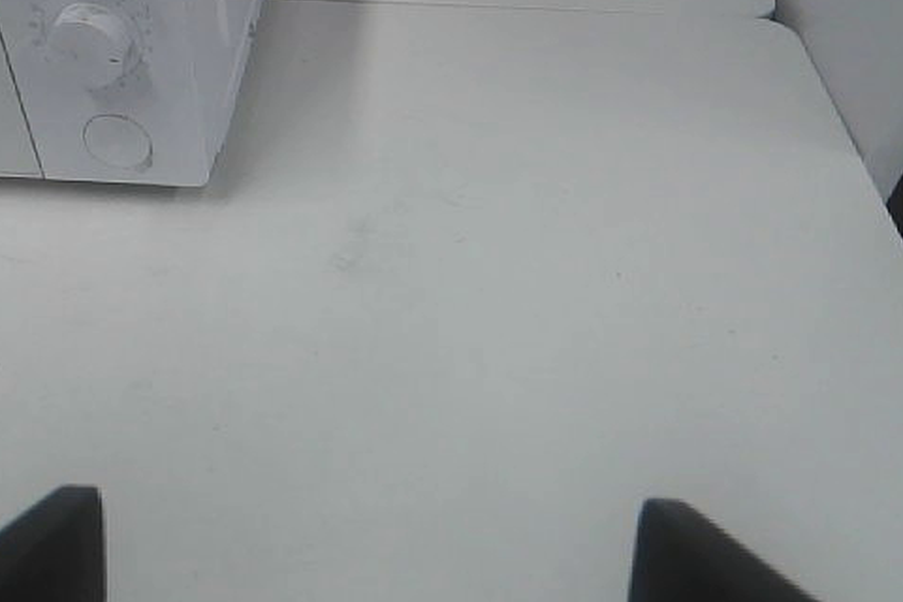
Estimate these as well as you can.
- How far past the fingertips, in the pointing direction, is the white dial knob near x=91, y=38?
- approx. 36.3 cm
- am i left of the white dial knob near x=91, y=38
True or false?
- false
